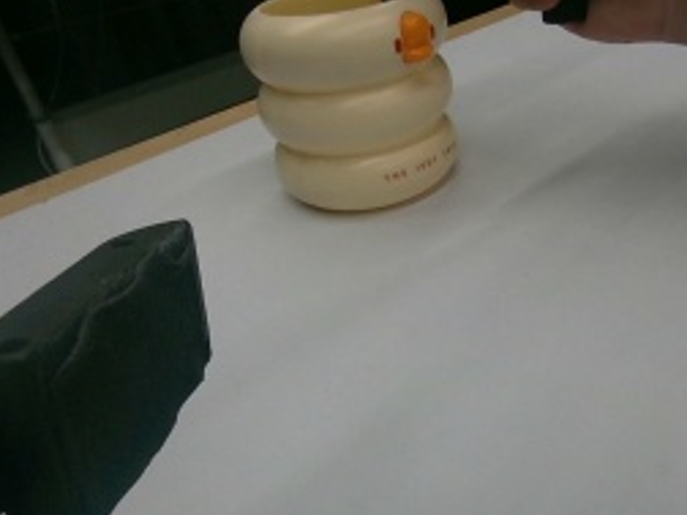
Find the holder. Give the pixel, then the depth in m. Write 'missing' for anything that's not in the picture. 353,94, 0.277 meters
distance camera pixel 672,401 0.173 meters.
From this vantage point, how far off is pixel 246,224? 0.330 meters.
